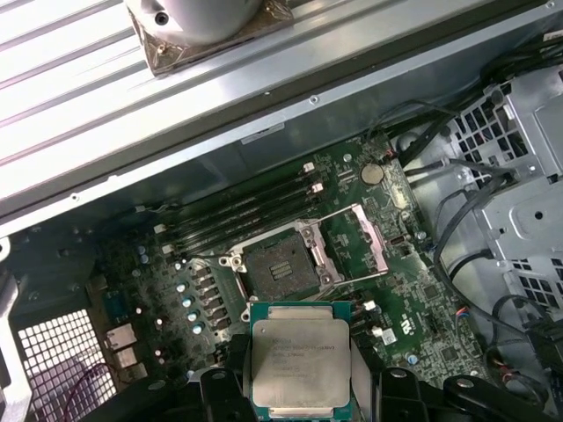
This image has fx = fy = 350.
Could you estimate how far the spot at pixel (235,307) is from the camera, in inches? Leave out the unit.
12.8

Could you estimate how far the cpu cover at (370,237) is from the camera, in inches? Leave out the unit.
12.7

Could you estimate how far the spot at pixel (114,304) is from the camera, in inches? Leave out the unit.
12.7

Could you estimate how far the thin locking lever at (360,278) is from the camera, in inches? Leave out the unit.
12.8

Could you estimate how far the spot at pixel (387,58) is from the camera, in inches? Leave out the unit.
7.3

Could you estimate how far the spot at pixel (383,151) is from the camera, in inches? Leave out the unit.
13.1

